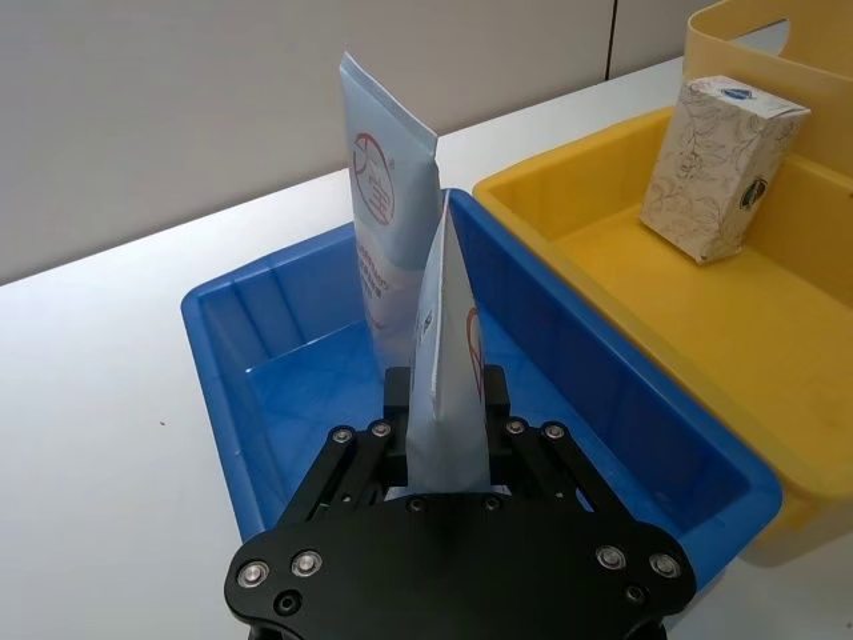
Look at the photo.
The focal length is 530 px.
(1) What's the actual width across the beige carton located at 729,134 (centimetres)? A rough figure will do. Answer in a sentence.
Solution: Width-wise, the beige carton located at 729,134 comes in at 7 centimetres.
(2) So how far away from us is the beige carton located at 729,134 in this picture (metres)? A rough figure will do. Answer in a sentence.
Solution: Seen from the camera, the beige carton located at 729,134 lies at a depth of 0.30 metres.
